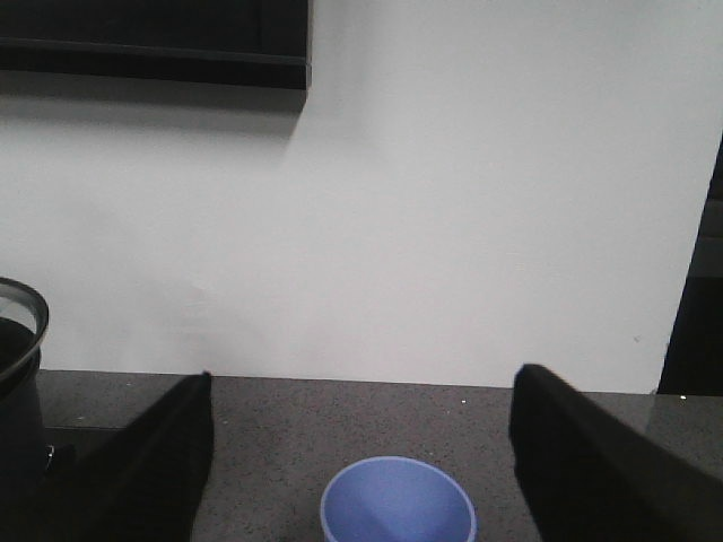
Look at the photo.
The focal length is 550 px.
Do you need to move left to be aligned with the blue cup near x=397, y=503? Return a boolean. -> False
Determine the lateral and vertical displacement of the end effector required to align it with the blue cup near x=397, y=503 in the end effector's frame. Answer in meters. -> 0.020 meters right, 0.184 meters down
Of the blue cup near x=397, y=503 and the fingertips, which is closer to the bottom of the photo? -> The blue cup near x=397, y=503
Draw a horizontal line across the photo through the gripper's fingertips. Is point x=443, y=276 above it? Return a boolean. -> True
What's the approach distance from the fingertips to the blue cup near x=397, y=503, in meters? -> Roughly 0.162 meters
